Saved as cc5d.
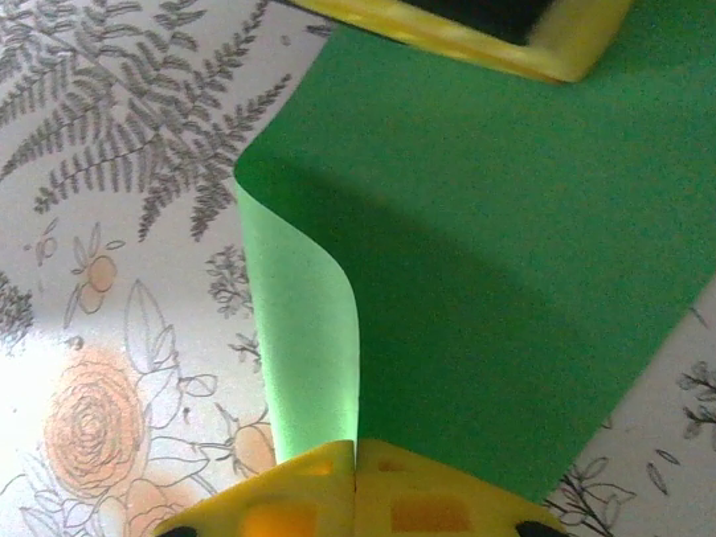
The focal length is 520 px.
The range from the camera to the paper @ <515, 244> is eleven centimetres.
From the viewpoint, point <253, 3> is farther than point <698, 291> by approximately four centimetres.
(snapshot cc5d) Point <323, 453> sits eight centimetres from the camera.
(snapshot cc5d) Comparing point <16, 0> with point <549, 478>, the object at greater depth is point <16, 0>.
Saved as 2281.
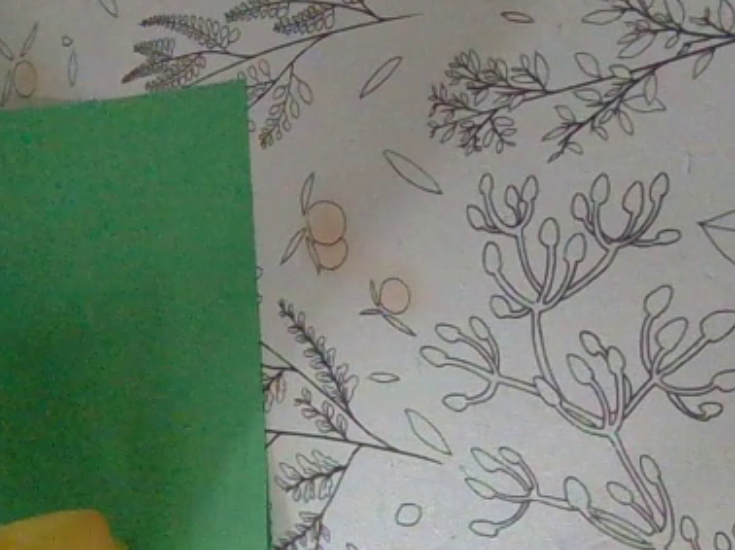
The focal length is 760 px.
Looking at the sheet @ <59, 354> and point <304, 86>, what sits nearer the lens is point <304, 86>.
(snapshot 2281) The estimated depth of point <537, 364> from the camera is thirteen centimetres.
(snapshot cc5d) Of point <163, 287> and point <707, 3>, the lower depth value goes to point <707, 3>.
